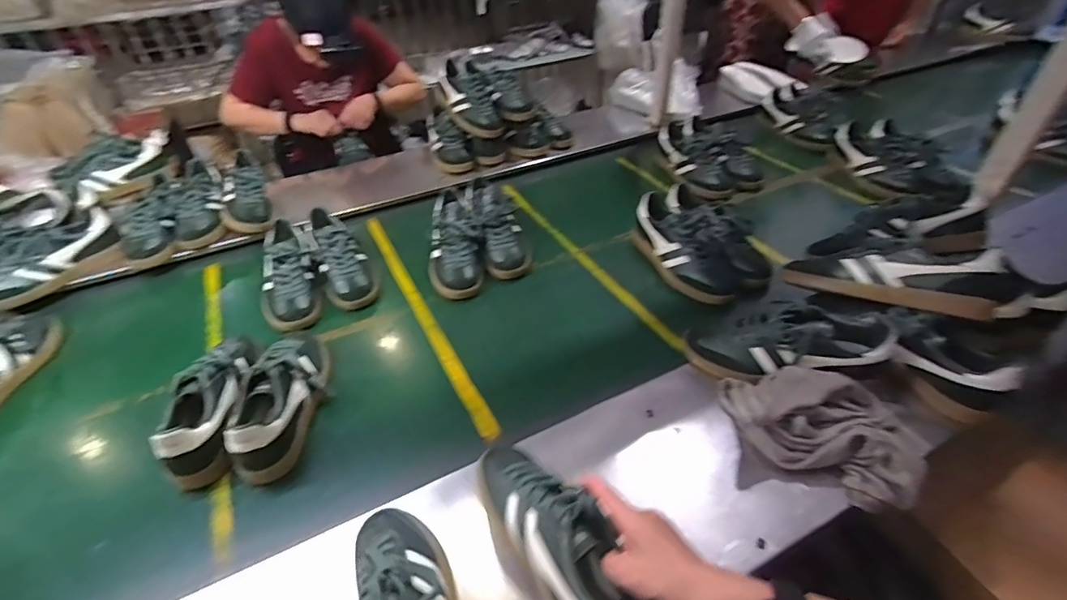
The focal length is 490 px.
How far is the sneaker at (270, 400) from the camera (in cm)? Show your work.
Edges: (310, 333), (246, 483)
Real size parallel to the image plane ≈ 23.8 cm
Size in the image = √((310 - 246)² + (483 - 333)²) = 163 px
Distance from the camera = focal length · real size / size in the image = 490 · 23.8 / 163 = 71.5 cm
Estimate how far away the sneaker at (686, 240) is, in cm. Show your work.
Edges: (640, 198), (729, 301)
Real size parallel to the image plane ≈ 27.0 cm
Size in the image = √((729 - 640)² + (301 - 198)²) = 136 px
Distance from the camera = focal length · real size / size in the image = 490 · 27.0 / 136 = 97.3 cm
